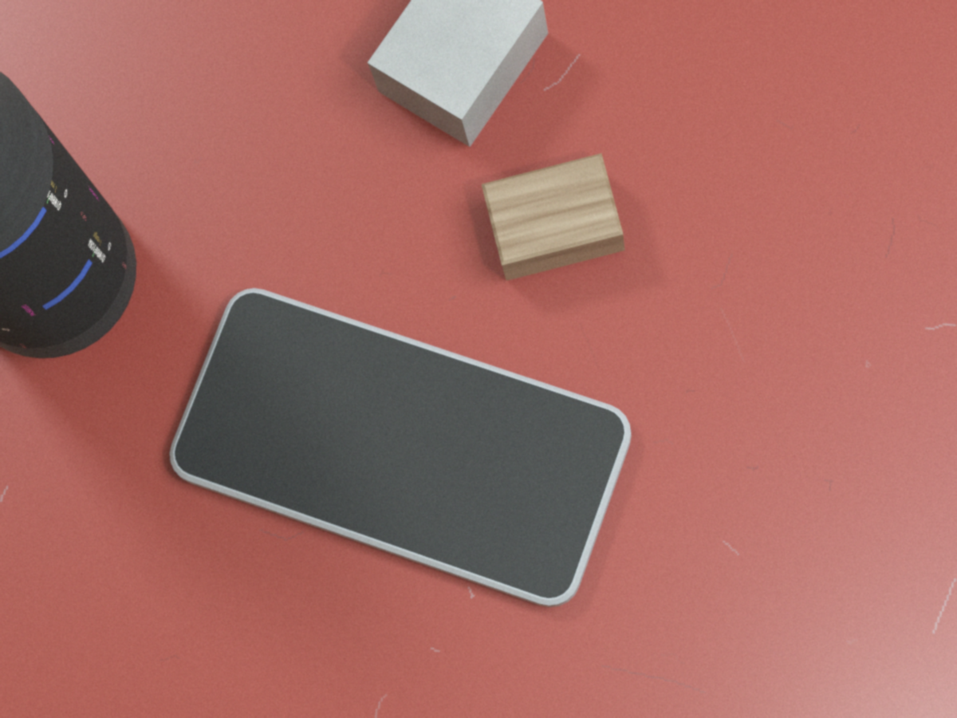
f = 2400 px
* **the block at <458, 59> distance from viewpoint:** 0.842m
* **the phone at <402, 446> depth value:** 0.830m
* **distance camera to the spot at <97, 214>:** 0.810m
